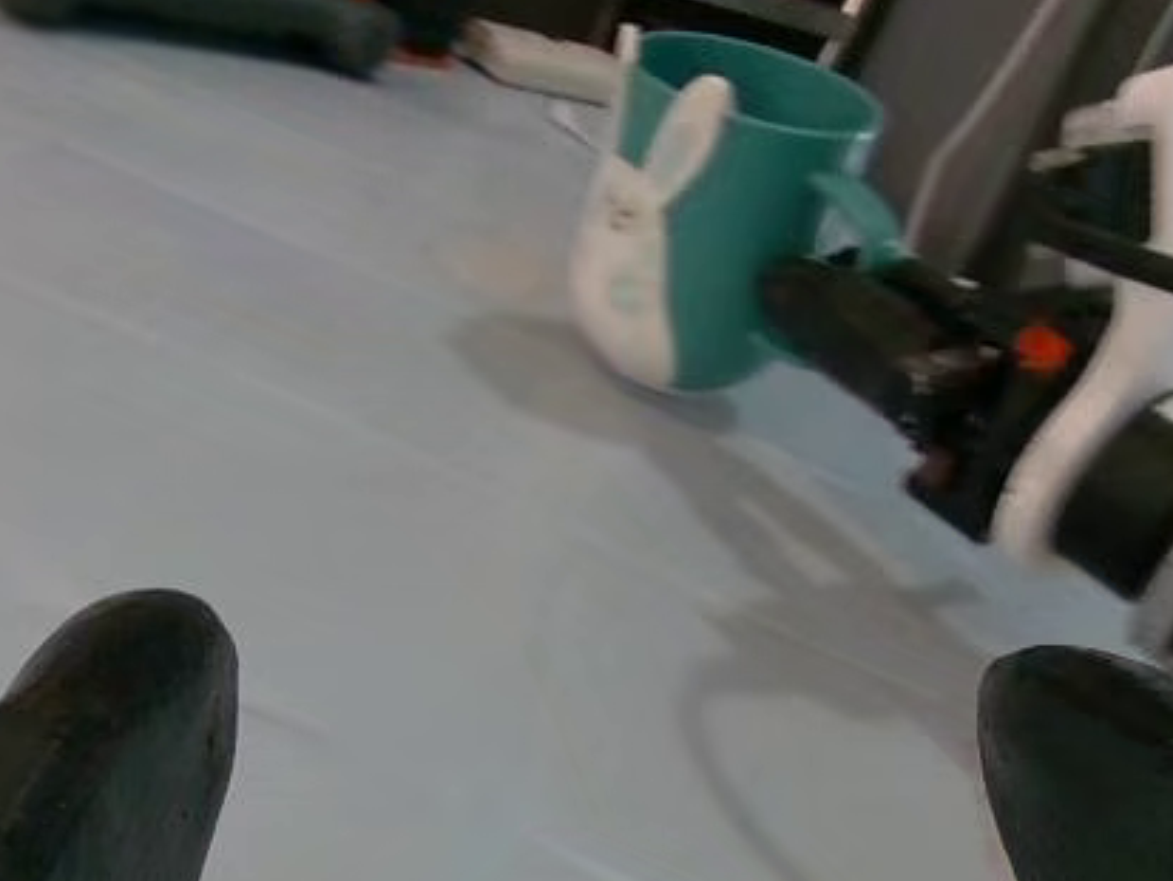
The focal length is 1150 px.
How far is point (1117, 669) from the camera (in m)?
0.090
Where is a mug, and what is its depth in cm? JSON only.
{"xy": [717, 203], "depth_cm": 33.4}
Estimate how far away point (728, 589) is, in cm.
30.4
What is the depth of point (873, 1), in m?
0.985
